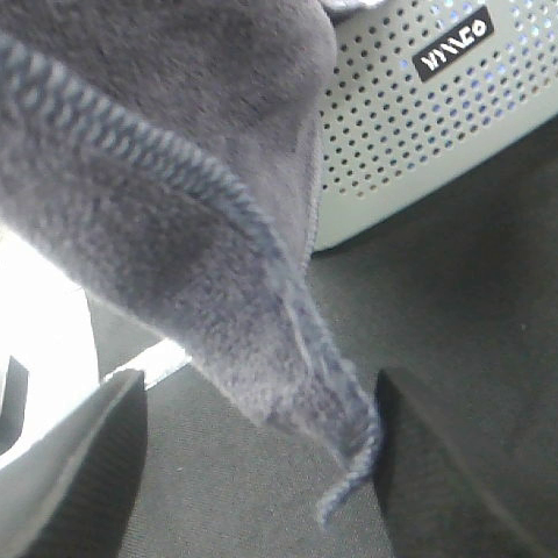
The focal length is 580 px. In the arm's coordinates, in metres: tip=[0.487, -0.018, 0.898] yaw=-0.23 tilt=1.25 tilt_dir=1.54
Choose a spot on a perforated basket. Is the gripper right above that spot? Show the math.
Perforated basket: pixel (444, 105)
Going straight down, the gripper lands: below the image
Offset right in the image ~ 0.073 m
Offset up in the image ~ 0.303 m
Image right, in the arm's axes = (cos(yaw), sin(yaw)) = (cos(-0.23), sin(-0.23)) = (0.974, -0.228)
Image up, in the arm's axes = (-sin(yaw), cos(yaw)) = (0.228, 0.974)
Move = offset right * image right + offset up * image up = 0.073 * (0.974, -0.228) + 0.303 * (0.228, 0.974) = (0.140, 0.278) m
Target = tip + move = (0.487, -0.018) + (0.140, 0.278) = (0.627, 0.260) m
Length of the move = sqrt(0.140**2 + 0.278**2) = 0.311 m
Lined up (within 0.02 m)? 0.311 >= 0.02, so no
